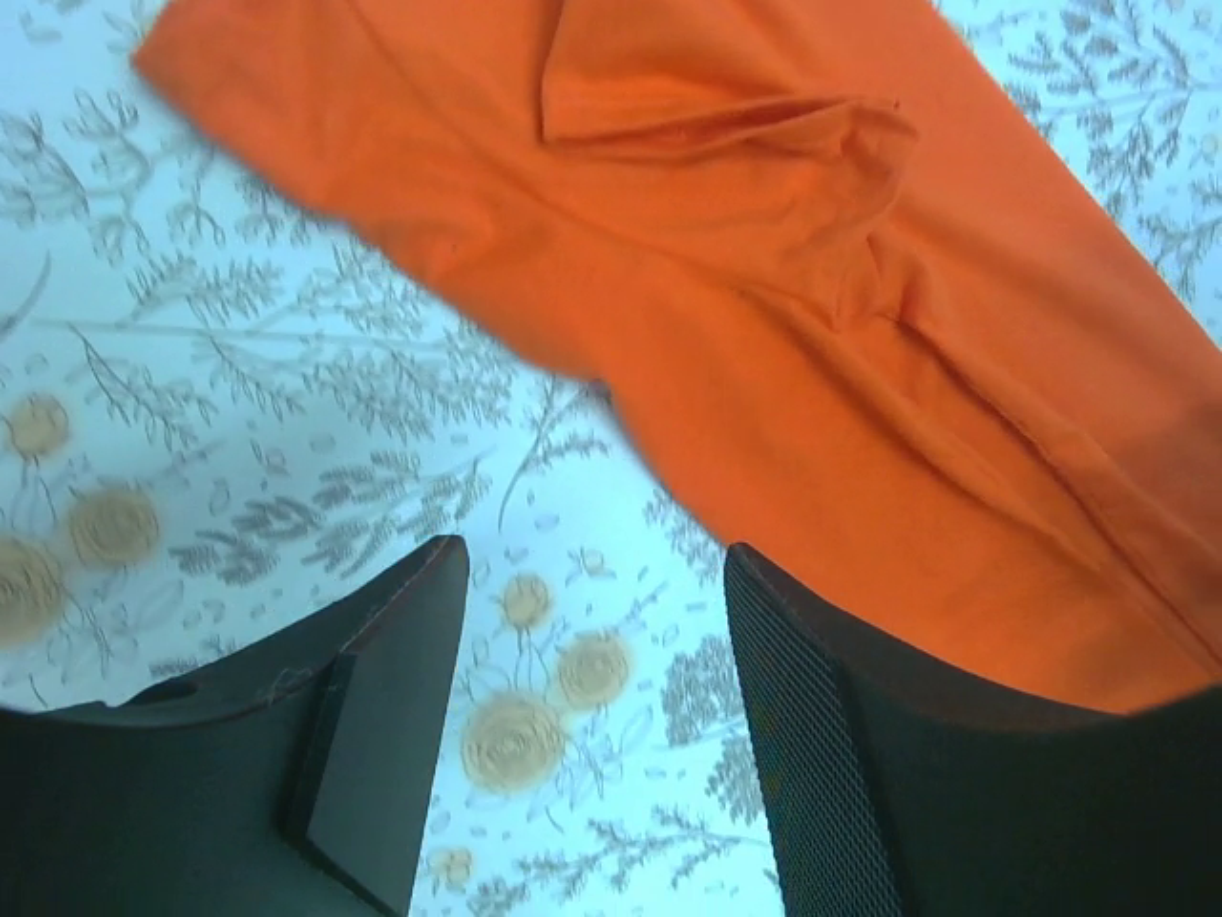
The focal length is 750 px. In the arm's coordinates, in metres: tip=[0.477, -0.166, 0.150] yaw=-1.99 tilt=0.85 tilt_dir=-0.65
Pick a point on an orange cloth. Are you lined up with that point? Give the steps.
Orange cloth: at (867, 325)
Spot straight below the gripper: (503, 494)
Gap right in the picture ~ 0.143 m
Gap up in the picture ~ 0.066 m
Picture right, in the arm's axes = (cos(yaw), sin(yaw)) = (cos(-1.99), sin(-1.99)) = (-0.407, -0.913)
Picture up, in the arm's axes = (-sin(yaw), cos(yaw)) = (0.913, -0.407)
Move = gap right * picture right + gap up * picture up = 0.143 * (-0.407, -0.913) + 0.066 * (0.913, -0.407) = (0.002, -0.157) m
New position = tip + move = (0.477, -0.166) + (0.002, -0.157) = (0.479, -0.323) m
Length of the move = sqrt(0.002**2 + (-0.157)**2) = 0.157 m
Lined up (within 0.02 m)? 0.157 >= 0.02, so no
